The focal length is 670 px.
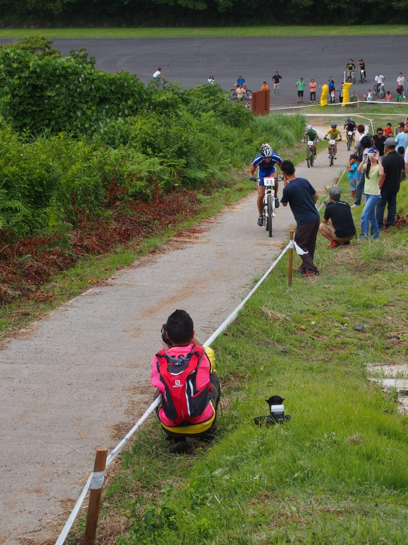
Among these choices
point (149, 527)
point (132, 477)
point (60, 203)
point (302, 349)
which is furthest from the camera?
point (60, 203)

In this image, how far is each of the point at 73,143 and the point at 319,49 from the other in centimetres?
5087

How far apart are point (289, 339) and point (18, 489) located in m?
4.07

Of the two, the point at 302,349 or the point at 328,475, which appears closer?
the point at 328,475

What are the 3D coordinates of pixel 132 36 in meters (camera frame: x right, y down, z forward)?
(-7.61, -25.07, 71.00)

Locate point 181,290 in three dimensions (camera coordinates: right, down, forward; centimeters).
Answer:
(-35, 28, 1032)

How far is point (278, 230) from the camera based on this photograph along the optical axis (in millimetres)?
15195

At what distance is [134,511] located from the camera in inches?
178

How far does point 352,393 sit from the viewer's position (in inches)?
243

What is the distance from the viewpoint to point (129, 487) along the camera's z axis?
507 cm

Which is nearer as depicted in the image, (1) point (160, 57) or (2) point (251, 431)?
(2) point (251, 431)

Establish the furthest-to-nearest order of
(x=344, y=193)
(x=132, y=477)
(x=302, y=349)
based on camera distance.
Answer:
1. (x=344, y=193)
2. (x=302, y=349)
3. (x=132, y=477)

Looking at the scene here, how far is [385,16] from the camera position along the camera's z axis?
7350 cm

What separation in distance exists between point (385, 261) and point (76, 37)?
65.1 meters

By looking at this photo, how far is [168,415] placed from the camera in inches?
214

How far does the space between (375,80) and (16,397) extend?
47.9 metres

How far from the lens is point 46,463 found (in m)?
5.41

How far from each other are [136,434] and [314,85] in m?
43.3

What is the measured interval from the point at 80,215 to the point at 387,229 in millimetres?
6436

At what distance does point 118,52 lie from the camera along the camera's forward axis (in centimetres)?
6162

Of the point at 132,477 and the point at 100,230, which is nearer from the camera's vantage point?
the point at 132,477

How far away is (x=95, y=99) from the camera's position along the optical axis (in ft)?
63.8

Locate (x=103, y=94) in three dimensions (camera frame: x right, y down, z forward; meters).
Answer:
(-2.98, -5.27, 19.83)
